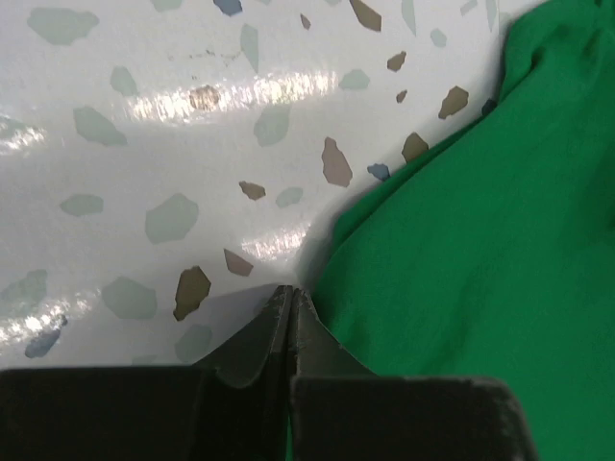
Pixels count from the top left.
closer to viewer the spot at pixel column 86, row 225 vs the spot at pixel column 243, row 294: the spot at pixel column 86, row 225
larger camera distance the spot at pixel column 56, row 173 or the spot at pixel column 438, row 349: the spot at pixel column 438, row 349
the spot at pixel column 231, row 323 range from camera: 0.144 metres
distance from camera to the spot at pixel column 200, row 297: 0.137 metres
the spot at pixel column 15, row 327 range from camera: 0.115 metres
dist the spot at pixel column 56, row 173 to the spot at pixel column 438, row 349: 0.170 metres
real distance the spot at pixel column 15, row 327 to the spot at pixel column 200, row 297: 0.056 metres
